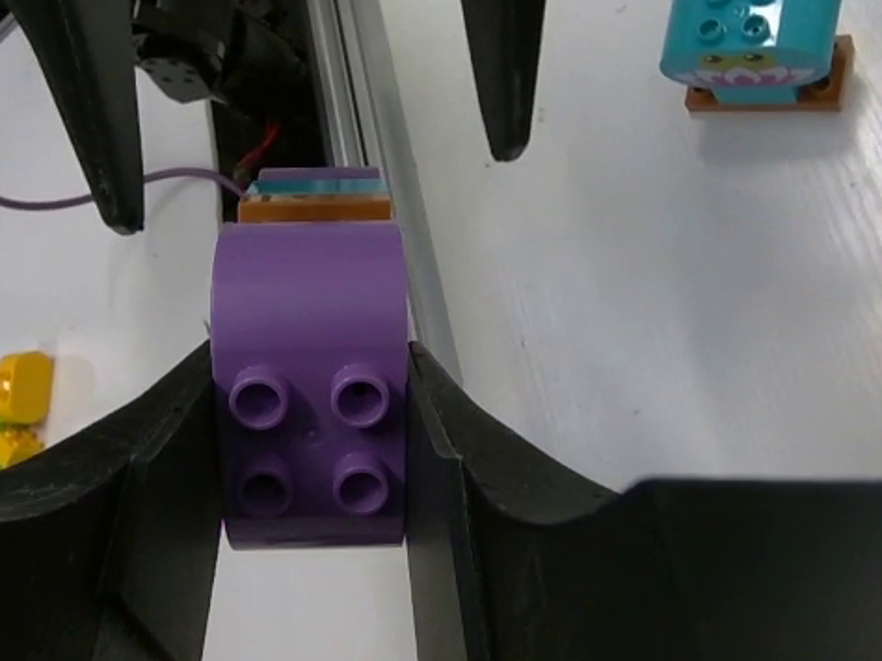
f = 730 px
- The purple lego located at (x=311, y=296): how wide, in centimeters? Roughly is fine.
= 3
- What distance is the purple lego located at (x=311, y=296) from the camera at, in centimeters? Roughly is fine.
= 12
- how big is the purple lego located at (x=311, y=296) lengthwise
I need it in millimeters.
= 55
